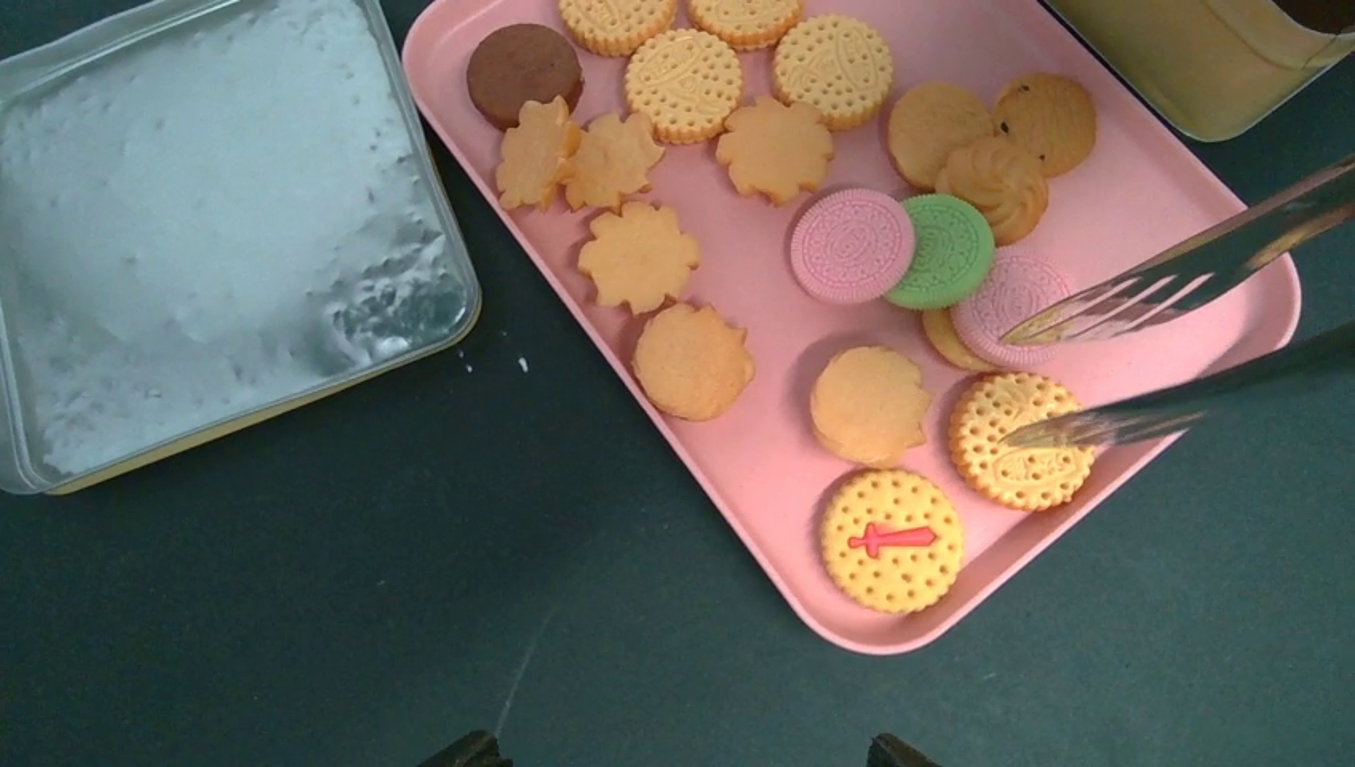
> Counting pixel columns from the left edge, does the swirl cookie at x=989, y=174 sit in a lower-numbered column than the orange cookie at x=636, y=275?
no
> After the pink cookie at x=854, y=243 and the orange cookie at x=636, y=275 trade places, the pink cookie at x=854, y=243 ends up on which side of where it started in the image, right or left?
left
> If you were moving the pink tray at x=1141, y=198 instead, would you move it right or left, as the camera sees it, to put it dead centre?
left
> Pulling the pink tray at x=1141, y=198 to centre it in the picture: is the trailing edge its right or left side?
right
